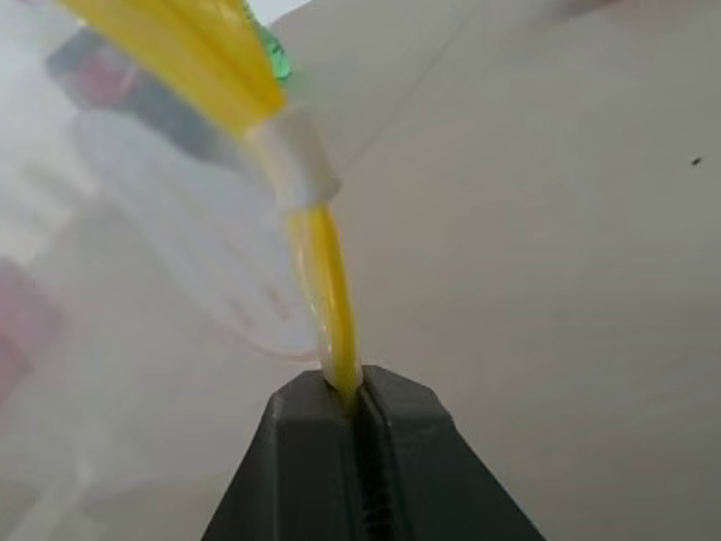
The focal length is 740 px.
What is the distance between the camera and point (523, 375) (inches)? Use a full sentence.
The distance from the camera to point (523, 375) is 6.6 in.
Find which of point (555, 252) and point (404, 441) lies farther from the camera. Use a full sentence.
Of point (555, 252) and point (404, 441), the one farther from the camera is point (555, 252).
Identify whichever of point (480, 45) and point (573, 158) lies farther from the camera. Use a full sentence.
In this photo, of point (480, 45) and point (573, 158), the more distant one is point (480, 45).
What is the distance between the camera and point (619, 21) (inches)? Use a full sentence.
Point (619, 21) has a depth from the camera of 11.4 in.
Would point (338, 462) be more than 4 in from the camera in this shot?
No
